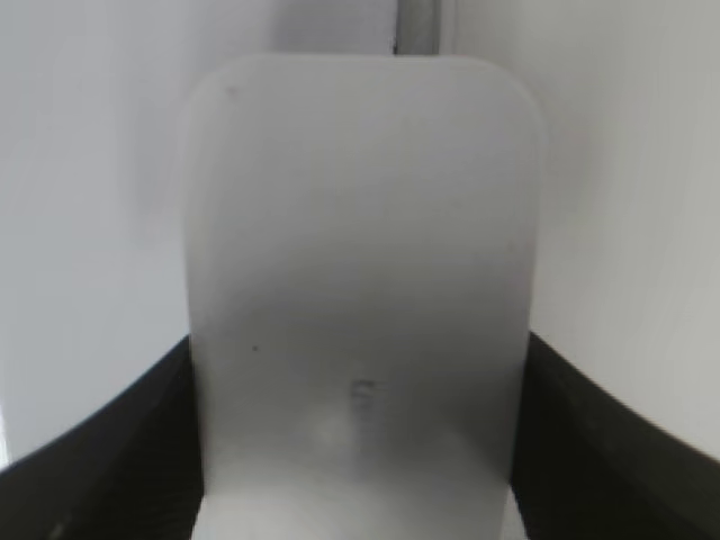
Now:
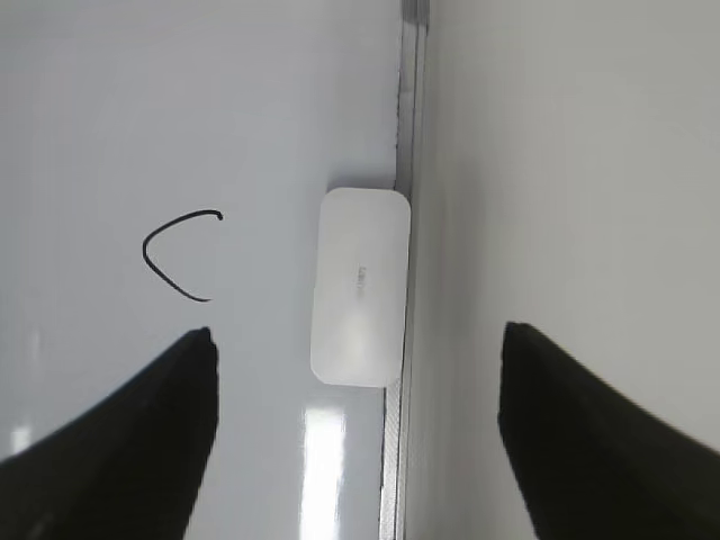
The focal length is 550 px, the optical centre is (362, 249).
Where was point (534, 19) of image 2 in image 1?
out of view
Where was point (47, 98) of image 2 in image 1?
out of view
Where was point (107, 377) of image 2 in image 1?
out of view
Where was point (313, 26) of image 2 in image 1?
out of view
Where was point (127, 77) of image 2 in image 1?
out of view
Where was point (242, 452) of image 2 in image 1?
out of view
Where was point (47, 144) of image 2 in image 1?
out of view
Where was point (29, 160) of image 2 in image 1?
out of view
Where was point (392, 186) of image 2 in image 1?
[395, 47]
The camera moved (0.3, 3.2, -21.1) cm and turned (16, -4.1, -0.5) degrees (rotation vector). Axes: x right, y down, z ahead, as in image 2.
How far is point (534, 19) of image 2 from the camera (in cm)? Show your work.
Match in image 1: out of view, so can't triangulate
Estimated depth ~ 40.7 cm
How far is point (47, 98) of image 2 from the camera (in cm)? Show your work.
Match in image 1: out of view, so can't triangulate
Estimated depth ~ 40.2 cm
